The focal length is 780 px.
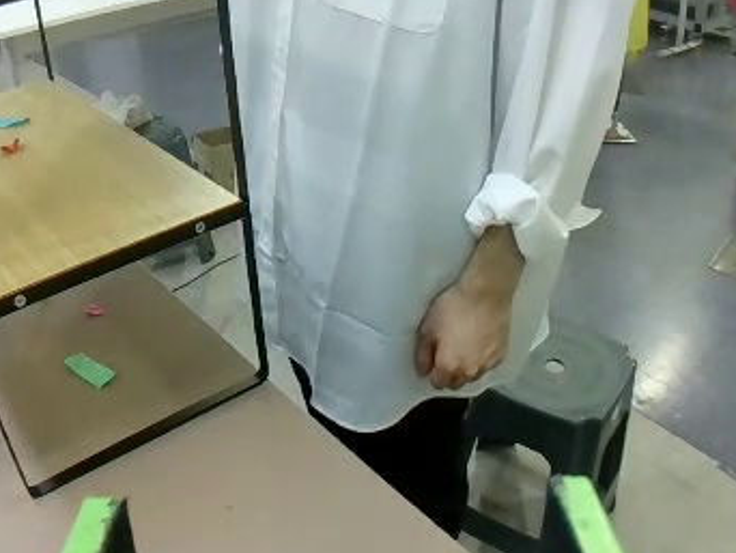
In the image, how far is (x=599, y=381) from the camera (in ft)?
4.198

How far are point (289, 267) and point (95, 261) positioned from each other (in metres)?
0.347

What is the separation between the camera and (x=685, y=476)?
158.2 cm

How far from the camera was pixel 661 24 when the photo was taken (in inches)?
171.83

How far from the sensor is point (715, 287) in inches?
87.74

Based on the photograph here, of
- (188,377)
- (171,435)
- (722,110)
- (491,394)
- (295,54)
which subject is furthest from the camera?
(722,110)

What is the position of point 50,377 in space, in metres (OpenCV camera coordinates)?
(-0.267, 0.086, 0.613)

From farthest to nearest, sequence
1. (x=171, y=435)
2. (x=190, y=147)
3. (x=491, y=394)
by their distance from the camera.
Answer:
1. (x=190, y=147)
2. (x=491, y=394)
3. (x=171, y=435)

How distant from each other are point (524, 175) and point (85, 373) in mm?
393

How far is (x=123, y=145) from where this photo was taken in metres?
0.612

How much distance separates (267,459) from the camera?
1.776ft

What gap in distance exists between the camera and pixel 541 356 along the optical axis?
134.5 cm

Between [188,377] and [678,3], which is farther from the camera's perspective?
[678,3]

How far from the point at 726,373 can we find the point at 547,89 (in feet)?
5.290

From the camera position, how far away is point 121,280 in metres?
0.734

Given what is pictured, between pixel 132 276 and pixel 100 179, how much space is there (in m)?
0.203

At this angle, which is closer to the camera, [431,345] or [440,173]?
[440,173]

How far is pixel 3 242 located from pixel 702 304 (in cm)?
209.5

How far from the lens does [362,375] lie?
776mm

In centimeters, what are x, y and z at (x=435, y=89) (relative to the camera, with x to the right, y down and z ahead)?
(5.6, -15.0, 61.0)

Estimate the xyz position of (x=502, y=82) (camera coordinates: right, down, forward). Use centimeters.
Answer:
(10.9, -15.4, 60.1)

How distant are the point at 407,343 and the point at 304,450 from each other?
8.61 inches
